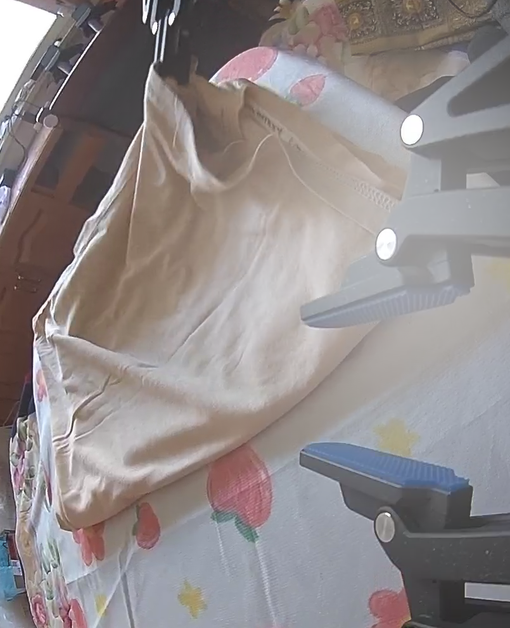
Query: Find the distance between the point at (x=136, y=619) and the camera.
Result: 8.4 inches
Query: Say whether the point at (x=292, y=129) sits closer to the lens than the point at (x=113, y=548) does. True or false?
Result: true
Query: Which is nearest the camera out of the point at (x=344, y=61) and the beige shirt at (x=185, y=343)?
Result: the beige shirt at (x=185, y=343)
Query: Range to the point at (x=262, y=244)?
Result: 8.8 inches
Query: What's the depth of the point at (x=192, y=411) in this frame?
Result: 8.8 inches
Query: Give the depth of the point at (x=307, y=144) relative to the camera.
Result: 7.8 inches
